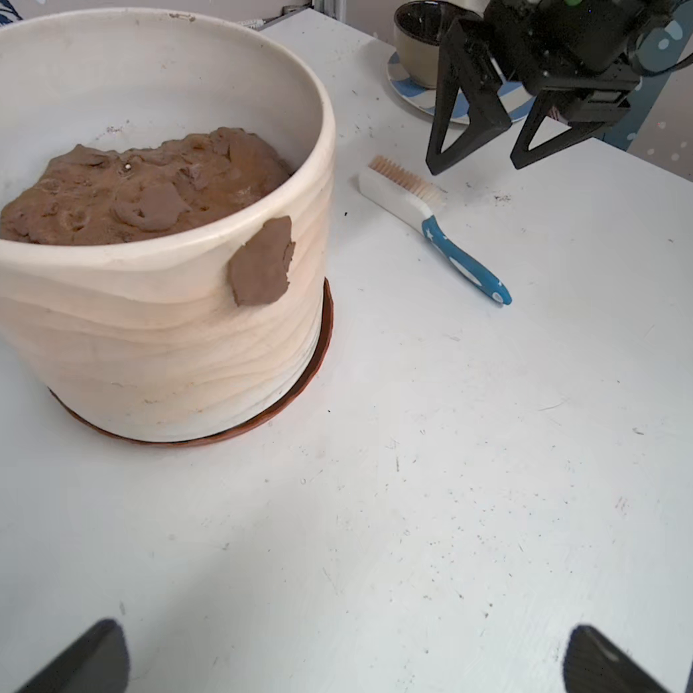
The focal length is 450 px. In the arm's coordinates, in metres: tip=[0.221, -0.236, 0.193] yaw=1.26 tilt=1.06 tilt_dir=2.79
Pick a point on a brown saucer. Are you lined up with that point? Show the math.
Brown saucer: at (262, 418)
Spot straight below the gripper: (326, 683)
Offset right in the image: about -0.049 m
Offset up in the image: about 0.142 m
Image right, in the arm's axes = (cos(yaw), sin(yaw)) = (cos(1.26), sin(1.26)) = (0.306, 0.952)
Image up, in the arm's axes = (-sin(yaw), cos(yaw)) = (-0.952, 0.306)
Move = offset right * image right + offset up * image up = -0.049 * (0.306, 0.952) + 0.142 * (-0.952, 0.306) = (-0.150, -0.003) m
Goal = tip + move = (0.221, -0.236) + (-0.150, -0.003) = (0.071, -0.239) m
Length of the move = sqrt((-0.150)^2 + (-0.003)^2) = 0.150 m
Lined up (within 0.02 m)? 0.150 >= 0.02, so no
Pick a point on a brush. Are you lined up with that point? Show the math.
Brush: at (390, 186)
Spot straight below the gripper: (326, 683)
Offset right in the image: about 0.049 m
Offset up in the image: about 0.379 m
Image right, in the arm's axes = (cos(yaw), sin(yaw)) = (cos(1.26), sin(1.26)) = (0.306, 0.952)
Image up, in the arm's axes = (-sin(yaw), cos(yaw)) = (-0.952, 0.306)
Move = offset right * image right + offset up * image up = 0.049 * (0.306, 0.952) + 0.379 * (-0.952, 0.306) = (-0.346, 0.163) m
Goal = tip + move = (0.221, -0.236) + (-0.346, 0.163) = (-0.125, -0.073) m
Length of the move = sqrt((-0.346)^2 + 0.163^2) = 0.382 m
Lined up (within 0.02 m)? 0.382 >= 0.02, so no
